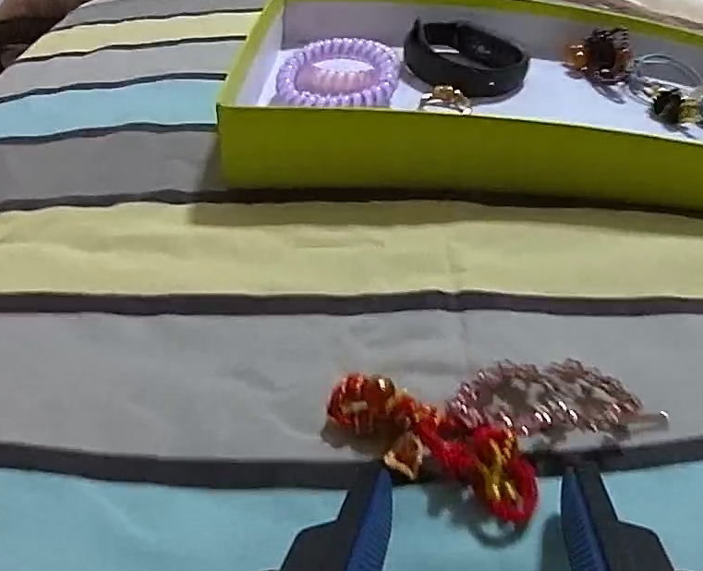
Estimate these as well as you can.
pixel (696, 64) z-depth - 29 cm.
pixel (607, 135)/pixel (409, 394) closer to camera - Pixel (409, 394).
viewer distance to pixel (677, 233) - 19 cm.
